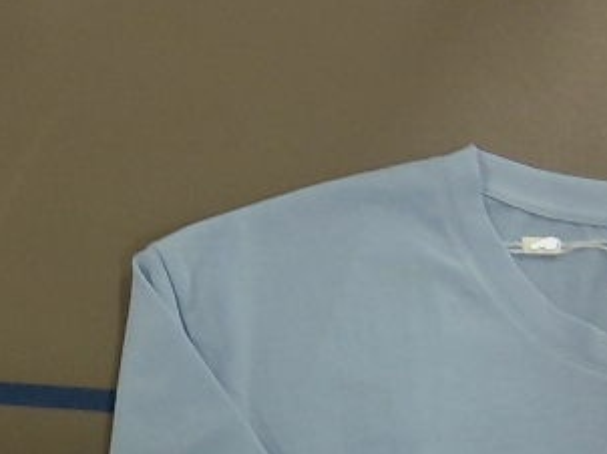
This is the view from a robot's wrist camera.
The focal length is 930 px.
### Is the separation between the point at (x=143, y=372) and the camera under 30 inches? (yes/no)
Yes.

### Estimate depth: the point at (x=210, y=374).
Roughly 15.7 inches.

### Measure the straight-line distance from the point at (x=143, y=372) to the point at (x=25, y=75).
Roughly 6.3 inches.

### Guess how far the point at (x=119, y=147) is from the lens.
Roughly 17.3 inches.

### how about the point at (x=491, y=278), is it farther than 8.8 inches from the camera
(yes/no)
Yes.

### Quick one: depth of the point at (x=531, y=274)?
Roughly 17.6 inches.

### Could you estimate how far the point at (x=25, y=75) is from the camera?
Roughly 17.6 inches.

